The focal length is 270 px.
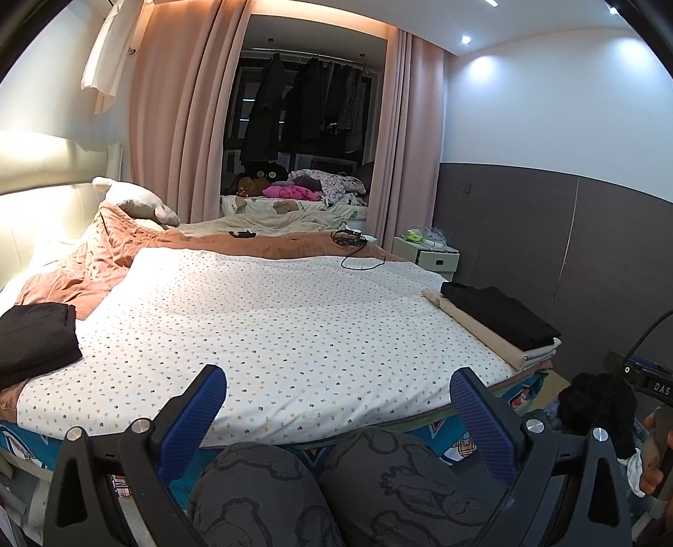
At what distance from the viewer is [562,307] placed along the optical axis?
1128 mm

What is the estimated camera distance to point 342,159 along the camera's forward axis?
8.285ft

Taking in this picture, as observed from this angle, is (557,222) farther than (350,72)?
No

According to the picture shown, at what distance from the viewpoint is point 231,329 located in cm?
55.7

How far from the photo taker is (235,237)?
1103 mm

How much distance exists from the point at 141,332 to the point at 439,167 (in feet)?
7.741

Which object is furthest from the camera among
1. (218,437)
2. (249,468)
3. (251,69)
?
(251,69)

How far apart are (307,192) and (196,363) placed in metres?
1.767

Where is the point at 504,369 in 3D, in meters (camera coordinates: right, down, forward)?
(0.377, 0.210, 0.504)

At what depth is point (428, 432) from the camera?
492mm

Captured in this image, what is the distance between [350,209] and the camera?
79.33 inches

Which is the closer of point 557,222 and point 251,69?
point 557,222

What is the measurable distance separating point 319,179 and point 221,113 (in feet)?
2.985

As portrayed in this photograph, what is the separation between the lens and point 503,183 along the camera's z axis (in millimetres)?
1535

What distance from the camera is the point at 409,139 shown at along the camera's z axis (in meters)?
1.890

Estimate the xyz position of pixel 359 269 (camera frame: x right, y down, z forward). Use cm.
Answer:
(8.9, -1.7, 106.7)

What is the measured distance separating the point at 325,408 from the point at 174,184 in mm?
1705

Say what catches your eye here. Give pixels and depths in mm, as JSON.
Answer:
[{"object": "folded black garment", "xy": [499, 315], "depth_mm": 620}, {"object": "white dotted cover", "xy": [293, 327], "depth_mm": 603}]
